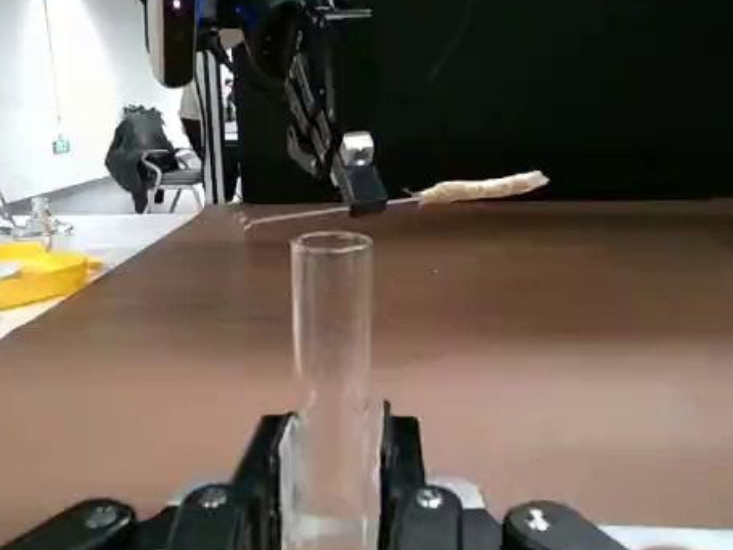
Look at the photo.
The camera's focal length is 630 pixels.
camera range to the surface at x=468, y=407 - 44 centimeters.
the surface at x=327, y=473 distance to camera - 14 centimeters.
front-most of the surface at x=595, y=364, the surface at x=394, y=497 - The surface at x=394, y=497.
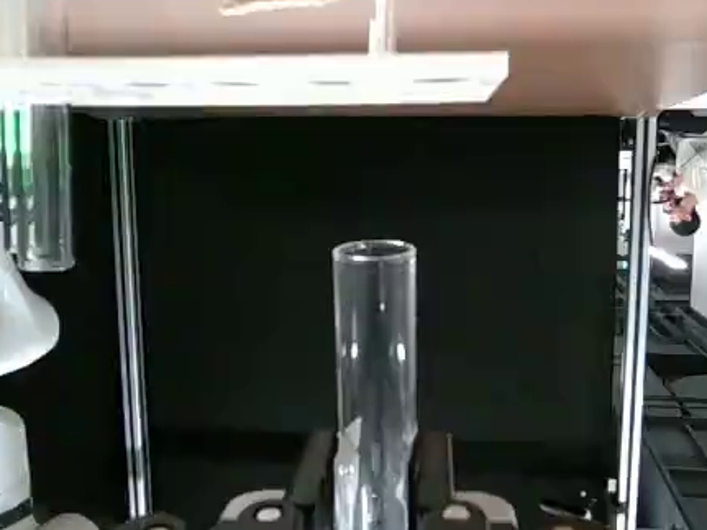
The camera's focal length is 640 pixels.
camera range to the surface at x=606, y=240 - 132 centimeters.
the surface at x=255, y=302 distance to camera - 149 centimeters.
front-most of the surface at x=279, y=35, the surface at x=466, y=219 - The surface at x=279, y=35.
